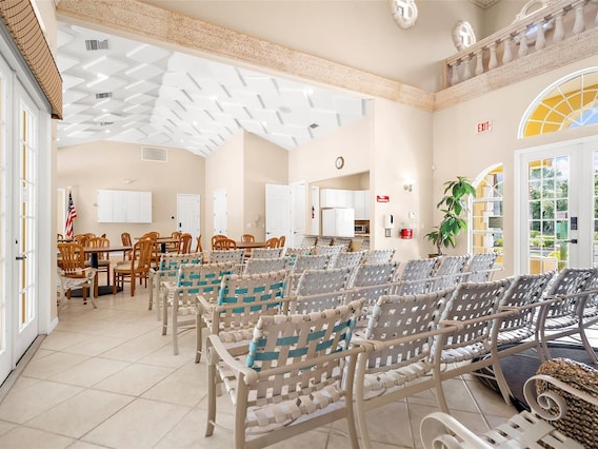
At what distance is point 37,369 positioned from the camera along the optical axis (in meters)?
2.75

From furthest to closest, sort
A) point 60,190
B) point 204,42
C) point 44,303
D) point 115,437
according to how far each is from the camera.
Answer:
point 60,190 > point 204,42 > point 44,303 > point 115,437

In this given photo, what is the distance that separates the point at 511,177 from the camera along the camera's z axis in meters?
6.04

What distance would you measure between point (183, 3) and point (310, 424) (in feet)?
18.5

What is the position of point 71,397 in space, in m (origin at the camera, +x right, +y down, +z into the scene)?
(-1.55, 1.18, 2.30)

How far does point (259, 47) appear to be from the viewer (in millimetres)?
5602

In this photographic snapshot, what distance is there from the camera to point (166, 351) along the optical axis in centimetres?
314

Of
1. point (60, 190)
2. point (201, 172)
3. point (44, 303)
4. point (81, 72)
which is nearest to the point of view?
point (44, 303)

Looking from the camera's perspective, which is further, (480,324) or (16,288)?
(16,288)

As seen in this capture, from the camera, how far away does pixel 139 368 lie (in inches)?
110

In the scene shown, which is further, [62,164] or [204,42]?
[62,164]

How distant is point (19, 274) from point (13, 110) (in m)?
1.41

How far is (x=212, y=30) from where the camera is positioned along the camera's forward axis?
5.15m

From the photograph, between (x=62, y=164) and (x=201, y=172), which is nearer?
(x=62, y=164)

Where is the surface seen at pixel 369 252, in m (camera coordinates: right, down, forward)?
(0.96, 0.38, 4.73)

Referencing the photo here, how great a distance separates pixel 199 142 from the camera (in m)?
11.9

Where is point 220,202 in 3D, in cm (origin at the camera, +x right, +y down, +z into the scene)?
(-272, -75, 1182)

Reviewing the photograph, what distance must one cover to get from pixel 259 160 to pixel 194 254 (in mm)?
6813

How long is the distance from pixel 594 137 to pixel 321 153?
559 cm

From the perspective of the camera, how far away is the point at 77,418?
80.9 inches

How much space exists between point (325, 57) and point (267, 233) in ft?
18.0

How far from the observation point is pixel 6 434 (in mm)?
1905

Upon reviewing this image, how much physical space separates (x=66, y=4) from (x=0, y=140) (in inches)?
102
